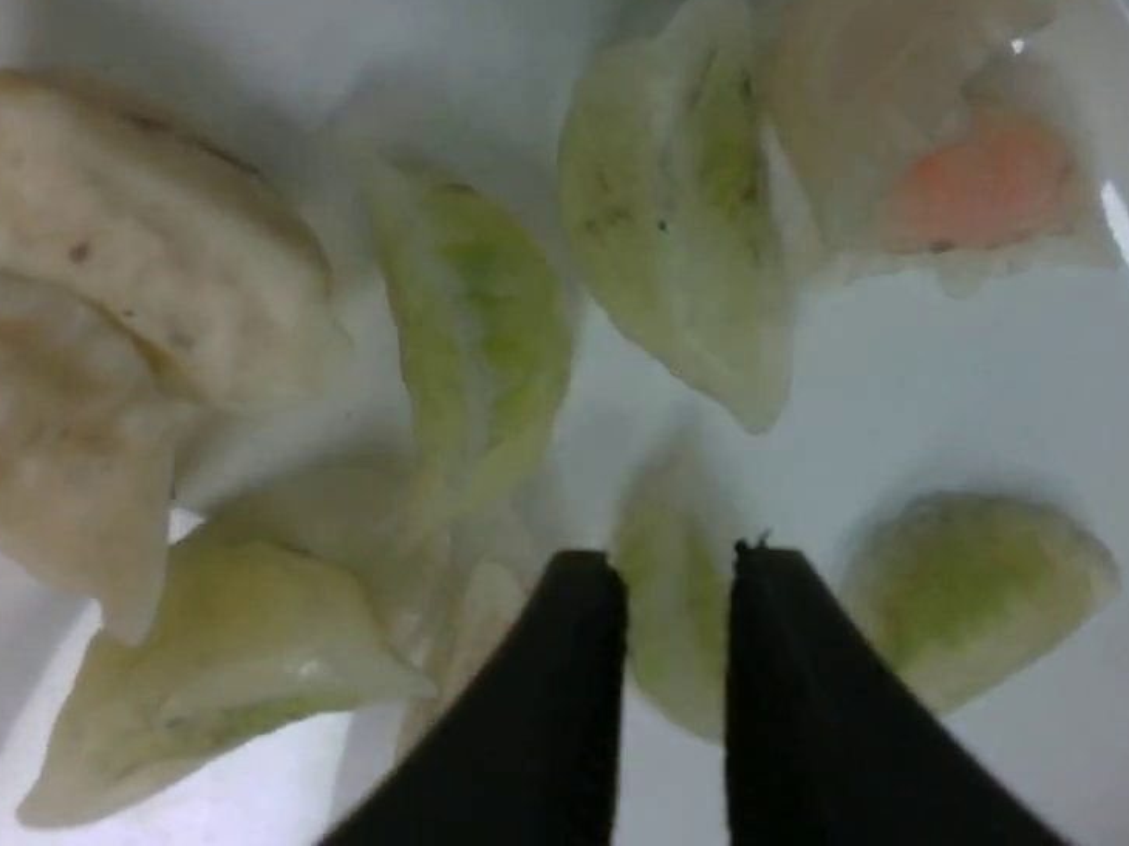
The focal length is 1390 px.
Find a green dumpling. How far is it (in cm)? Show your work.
Location: (668, 630)
Edge pixels: (651, 465), (696, 735)
Size in the image = √((696 − 651)² + (735 − 465)²) = 274 px
Real size ≈ 4.0 cm
Distance from the camera = focal length × real size ÷ size in the image = 1390 × 4.0 ÷ 274 = 20.3 cm
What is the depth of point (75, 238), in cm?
16.4
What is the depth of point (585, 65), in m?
0.190
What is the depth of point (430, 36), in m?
0.185
